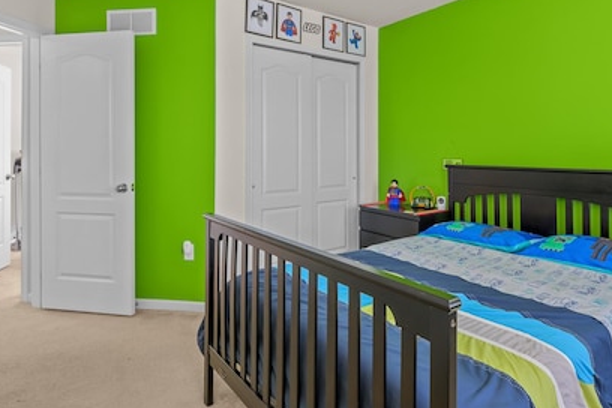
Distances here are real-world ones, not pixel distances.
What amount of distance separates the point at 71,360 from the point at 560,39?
11.8ft

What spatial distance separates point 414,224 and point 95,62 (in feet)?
8.80

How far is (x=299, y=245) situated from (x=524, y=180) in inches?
82.1

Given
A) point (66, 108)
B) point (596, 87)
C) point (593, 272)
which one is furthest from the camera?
point (66, 108)

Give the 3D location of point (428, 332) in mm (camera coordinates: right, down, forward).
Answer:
(274, 281, 994)

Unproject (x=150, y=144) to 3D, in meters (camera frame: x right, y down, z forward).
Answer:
(-1.18, -0.47, 3.44)

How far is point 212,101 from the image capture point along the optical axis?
3.33 metres

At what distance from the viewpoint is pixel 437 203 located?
3735mm

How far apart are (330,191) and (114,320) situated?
2047 millimetres

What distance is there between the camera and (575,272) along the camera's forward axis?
85.8 inches

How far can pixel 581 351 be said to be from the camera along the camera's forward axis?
4.83 ft

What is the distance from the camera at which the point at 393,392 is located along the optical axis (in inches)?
46.7

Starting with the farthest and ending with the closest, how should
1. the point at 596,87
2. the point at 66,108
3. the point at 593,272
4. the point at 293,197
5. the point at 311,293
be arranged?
1. the point at 293,197
2. the point at 66,108
3. the point at 596,87
4. the point at 593,272
5. the point at 311,293

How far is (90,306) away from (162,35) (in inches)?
82.8

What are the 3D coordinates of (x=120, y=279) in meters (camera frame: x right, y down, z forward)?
(-1.34, 0.54, 3.41)

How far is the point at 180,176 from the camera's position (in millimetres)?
3432

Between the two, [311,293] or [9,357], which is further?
[9,357]

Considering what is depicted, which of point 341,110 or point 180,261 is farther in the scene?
point 341,110

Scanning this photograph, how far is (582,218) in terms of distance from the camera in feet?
8.54

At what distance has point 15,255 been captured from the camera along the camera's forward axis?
17.2 ft

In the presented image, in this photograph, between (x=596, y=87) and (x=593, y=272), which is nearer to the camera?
(x=593, y=272)

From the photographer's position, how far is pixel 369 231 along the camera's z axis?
3.92 metres

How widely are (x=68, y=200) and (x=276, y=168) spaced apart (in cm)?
160
